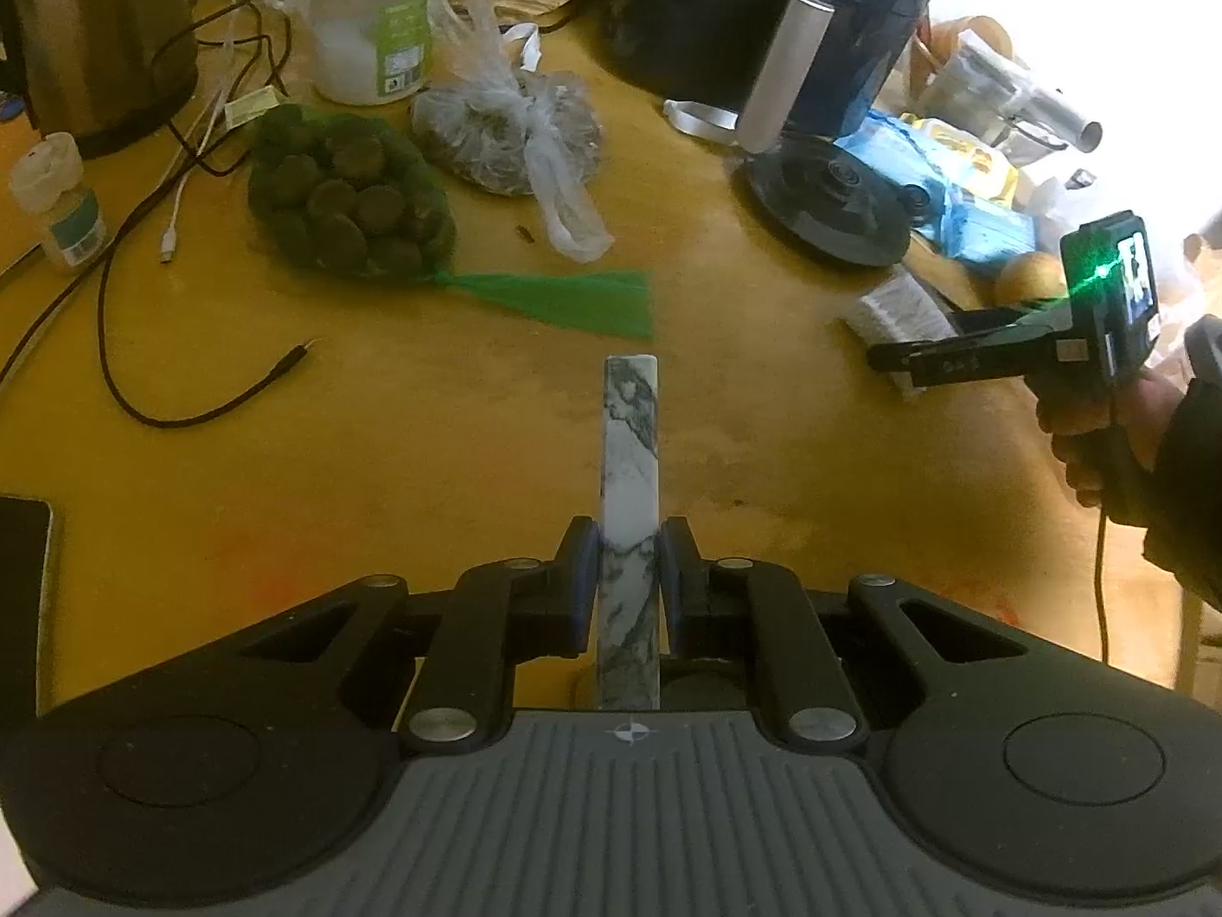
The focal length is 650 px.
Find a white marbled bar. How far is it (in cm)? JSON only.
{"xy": [630, 432], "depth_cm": 14.0}
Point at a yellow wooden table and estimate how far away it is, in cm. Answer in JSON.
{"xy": [427, 450], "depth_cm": 28.2}
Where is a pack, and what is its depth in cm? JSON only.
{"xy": [896, 311], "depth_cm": 37.0}
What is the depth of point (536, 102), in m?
0.358
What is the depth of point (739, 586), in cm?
9.9
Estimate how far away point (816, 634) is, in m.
0.079
